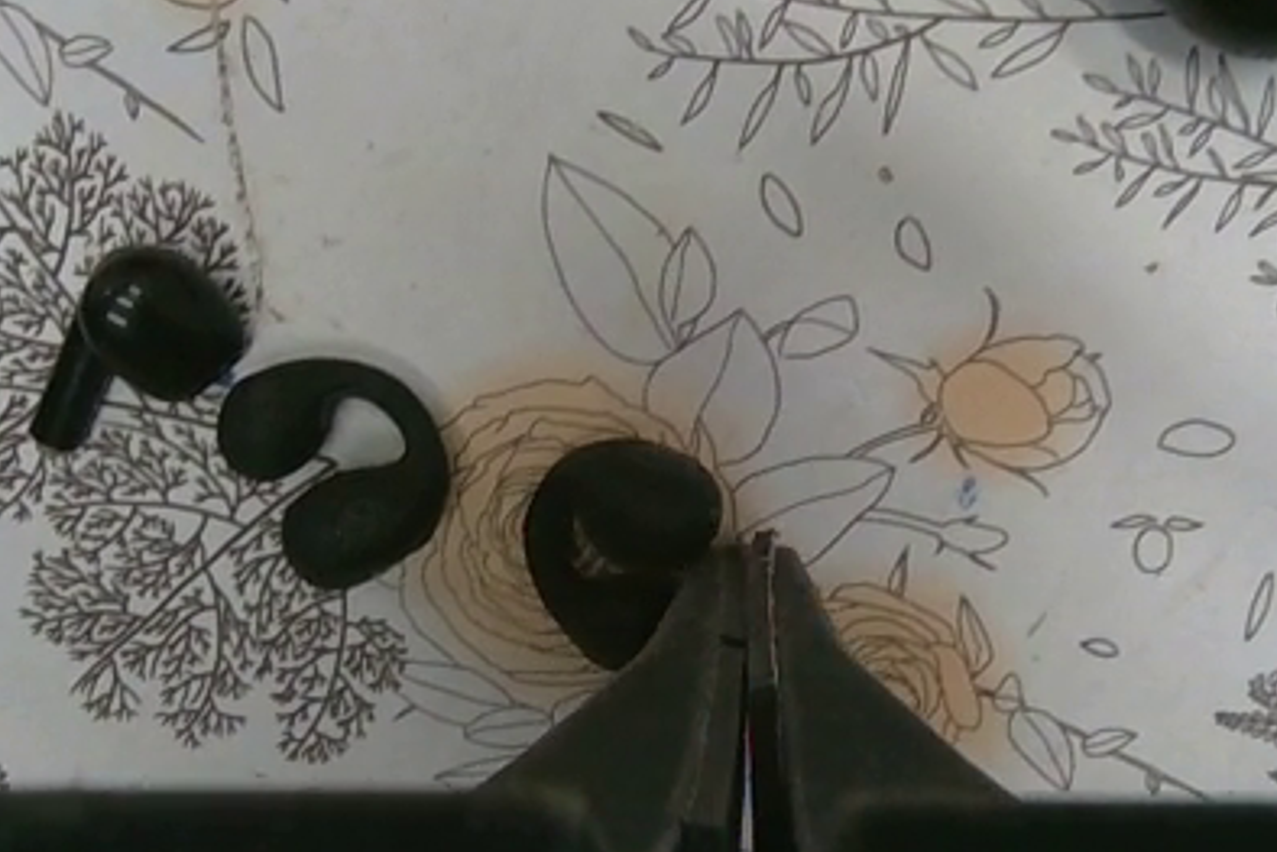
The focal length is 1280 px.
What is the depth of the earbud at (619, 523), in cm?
15.8
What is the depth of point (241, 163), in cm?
14.7
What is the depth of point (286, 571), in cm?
15.7
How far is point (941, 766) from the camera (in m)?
0.085
